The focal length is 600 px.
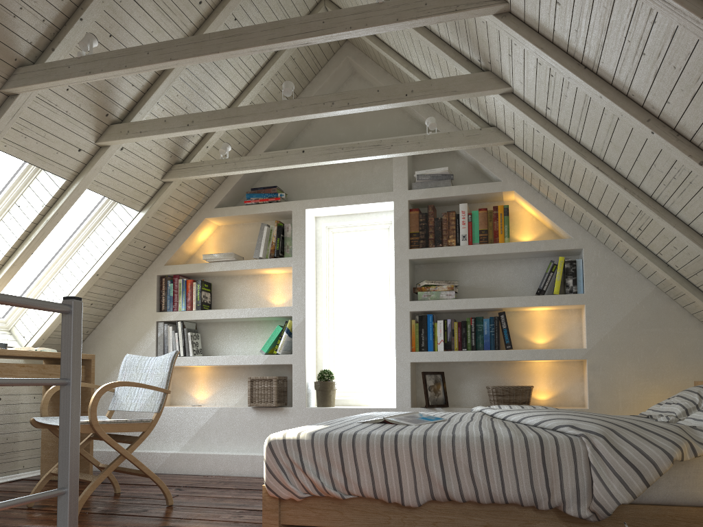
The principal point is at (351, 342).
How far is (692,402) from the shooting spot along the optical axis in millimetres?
2432

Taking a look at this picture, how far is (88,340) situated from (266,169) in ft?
6.45

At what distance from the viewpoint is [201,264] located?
13.9 ft

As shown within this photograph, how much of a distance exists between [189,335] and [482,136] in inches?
92.8

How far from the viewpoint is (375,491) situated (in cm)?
190

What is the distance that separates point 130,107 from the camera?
3152 mm

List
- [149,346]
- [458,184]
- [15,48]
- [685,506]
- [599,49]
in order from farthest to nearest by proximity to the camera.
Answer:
1. [149,346]
2. [458,184]
3. [15,48]
4. [599,49]
5. [685,506]

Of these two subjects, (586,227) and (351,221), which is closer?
(586,227)

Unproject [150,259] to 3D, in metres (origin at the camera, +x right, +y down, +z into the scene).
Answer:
(-1.43, -0.58, 4.29)

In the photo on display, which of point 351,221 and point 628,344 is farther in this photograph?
point 351,221

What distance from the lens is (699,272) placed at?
2.76m

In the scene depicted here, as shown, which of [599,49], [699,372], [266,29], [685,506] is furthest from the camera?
[699,372]

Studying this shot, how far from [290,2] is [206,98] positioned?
2.33 ft

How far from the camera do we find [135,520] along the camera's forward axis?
8.97ft

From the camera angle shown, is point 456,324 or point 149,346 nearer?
point 456,324

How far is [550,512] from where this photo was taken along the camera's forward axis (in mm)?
1816

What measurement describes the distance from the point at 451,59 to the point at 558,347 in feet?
6.09

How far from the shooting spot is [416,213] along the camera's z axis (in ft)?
12.7

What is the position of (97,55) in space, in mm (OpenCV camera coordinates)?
(-1035, -1164, 2456)

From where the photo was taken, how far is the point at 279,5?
3372 mm

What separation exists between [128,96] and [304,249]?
140 centimetres

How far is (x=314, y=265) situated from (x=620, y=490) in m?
2.89

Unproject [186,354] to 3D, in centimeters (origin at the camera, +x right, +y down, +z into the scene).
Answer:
(-116, 9, 424)
